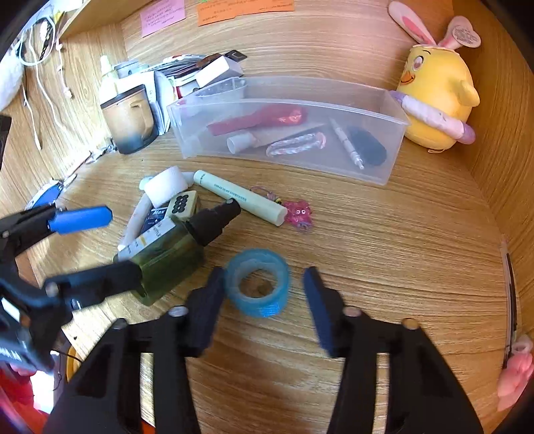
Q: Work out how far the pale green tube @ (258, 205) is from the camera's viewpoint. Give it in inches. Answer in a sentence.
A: The pale green tube @ (258, 205) appears at a camera distance of 6 inches.
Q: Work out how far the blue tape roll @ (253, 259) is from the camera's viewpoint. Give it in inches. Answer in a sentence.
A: The blue tape roll @ (253, 259) appears at a camera distance of 5 inches.
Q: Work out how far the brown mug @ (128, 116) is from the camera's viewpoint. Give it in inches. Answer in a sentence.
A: The brown mug @ (128, 116) appears at a camera distance of 10 inches.
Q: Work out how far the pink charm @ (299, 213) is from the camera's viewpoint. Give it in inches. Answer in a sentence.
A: The pink charm @ (299, 213) appears at a camera distance of 6 inches.
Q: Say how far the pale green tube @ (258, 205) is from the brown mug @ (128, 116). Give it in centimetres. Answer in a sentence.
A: The estimated distance from the brown mug @ (128, 116) to the pale green tube @ (258, 205) is 29 centimetres.
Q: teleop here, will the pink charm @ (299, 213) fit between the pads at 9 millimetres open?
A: Nope
